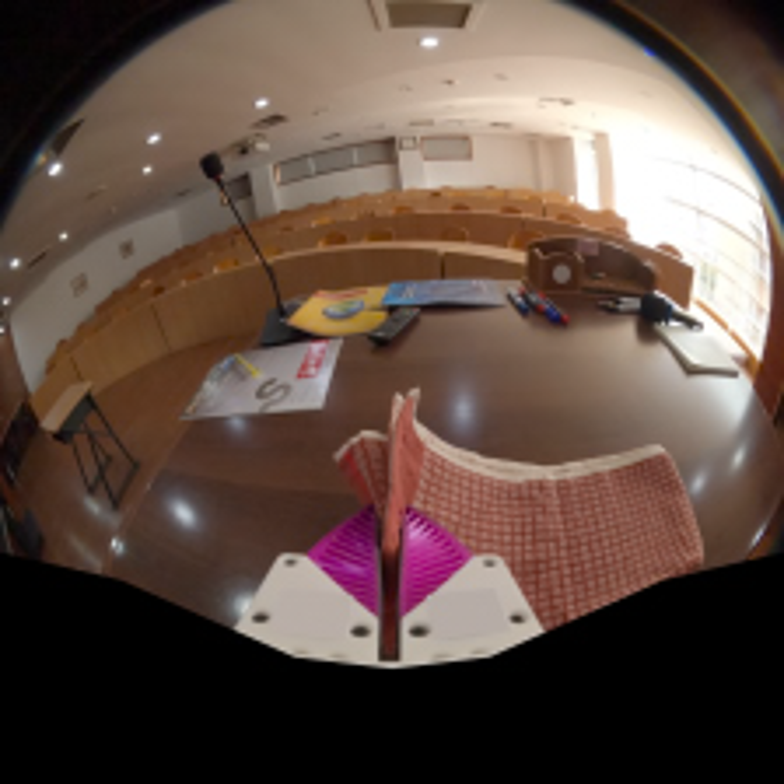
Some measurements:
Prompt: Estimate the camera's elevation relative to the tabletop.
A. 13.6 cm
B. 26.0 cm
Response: B

